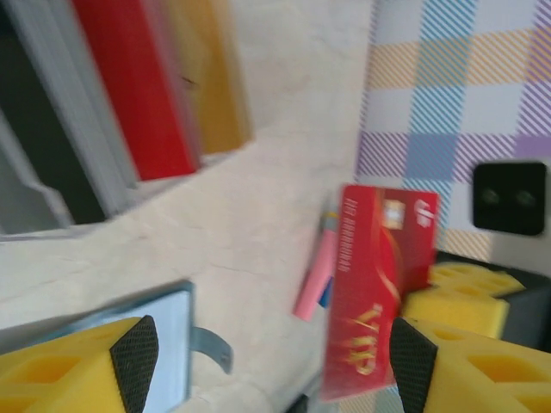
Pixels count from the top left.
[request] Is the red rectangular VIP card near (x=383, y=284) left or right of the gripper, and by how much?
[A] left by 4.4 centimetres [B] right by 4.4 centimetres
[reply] [B] right by 4.4 centimetres
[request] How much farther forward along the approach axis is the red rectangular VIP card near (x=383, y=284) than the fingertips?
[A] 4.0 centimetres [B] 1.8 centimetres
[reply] [A] 4.0 centimetres
